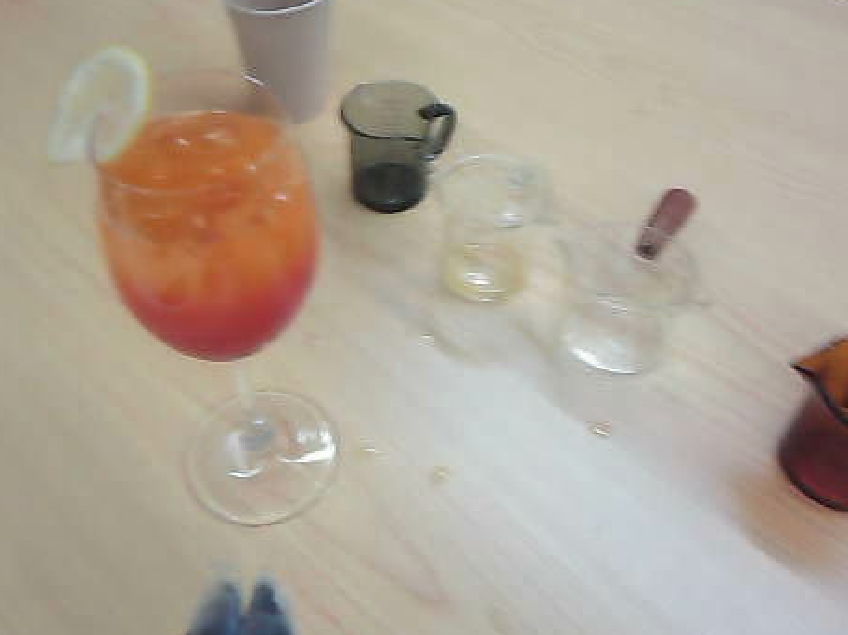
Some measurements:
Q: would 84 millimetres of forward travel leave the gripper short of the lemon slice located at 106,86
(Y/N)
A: Y.
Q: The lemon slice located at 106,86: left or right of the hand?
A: Left.
